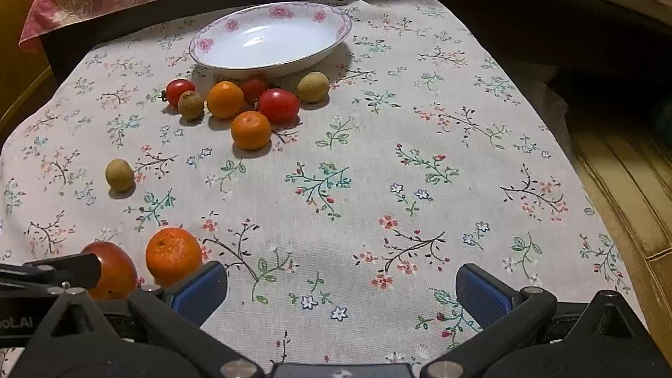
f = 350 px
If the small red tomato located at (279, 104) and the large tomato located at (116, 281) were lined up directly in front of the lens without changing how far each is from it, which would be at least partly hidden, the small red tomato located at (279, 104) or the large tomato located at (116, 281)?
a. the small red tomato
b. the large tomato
a. the small red tomato
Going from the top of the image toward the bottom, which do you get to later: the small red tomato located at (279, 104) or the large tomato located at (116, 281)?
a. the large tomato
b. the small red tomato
a. the large tomato
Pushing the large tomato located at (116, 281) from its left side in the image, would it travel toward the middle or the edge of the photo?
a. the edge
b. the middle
b. the middle
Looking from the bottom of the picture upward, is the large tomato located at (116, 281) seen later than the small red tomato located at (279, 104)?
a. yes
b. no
b. no
